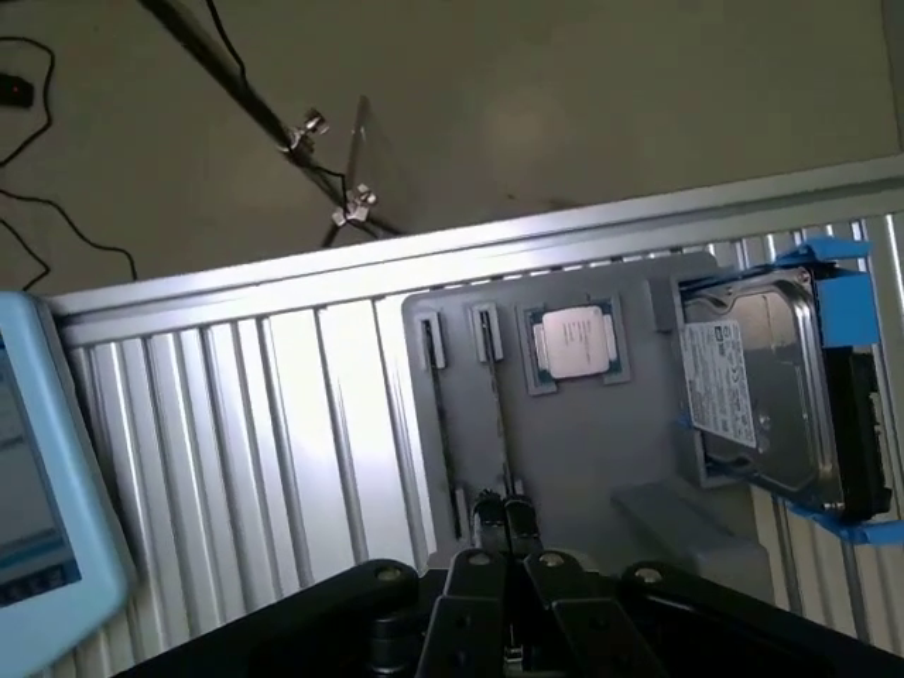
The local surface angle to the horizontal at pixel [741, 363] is 90 deg.
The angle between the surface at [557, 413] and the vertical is 90 deg.
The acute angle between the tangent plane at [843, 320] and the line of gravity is 87 deg.
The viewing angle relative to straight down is 1 deg.
